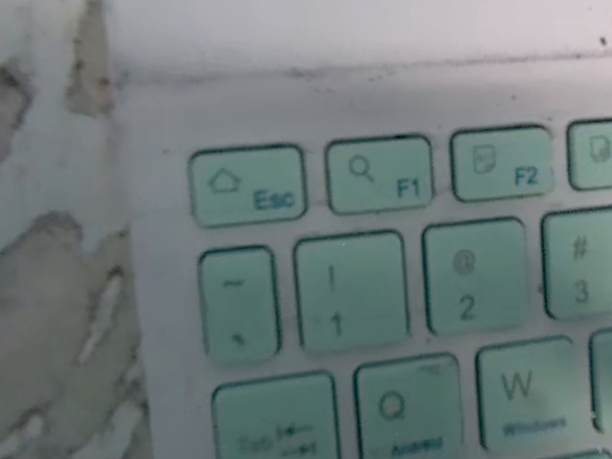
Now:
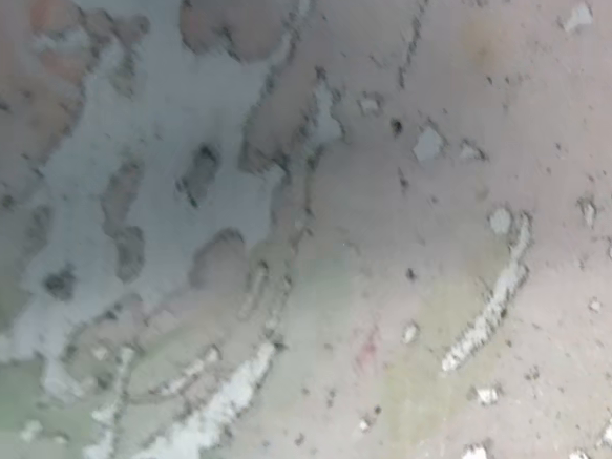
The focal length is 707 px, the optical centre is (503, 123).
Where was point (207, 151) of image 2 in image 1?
out of view
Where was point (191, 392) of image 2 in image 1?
out of view
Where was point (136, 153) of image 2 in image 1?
out of view
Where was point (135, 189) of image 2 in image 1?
out of view
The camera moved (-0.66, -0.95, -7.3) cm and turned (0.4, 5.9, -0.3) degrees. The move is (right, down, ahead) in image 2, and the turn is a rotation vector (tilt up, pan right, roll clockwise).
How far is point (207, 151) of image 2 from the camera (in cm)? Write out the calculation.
Match in image 1: out of view, so can't triangulate
Estimated depth ~ 15.0 cm
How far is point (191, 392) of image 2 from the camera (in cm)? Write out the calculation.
Match in image 1: out of view, so can't triangulate
Estimated depth ~ 15.3 cm
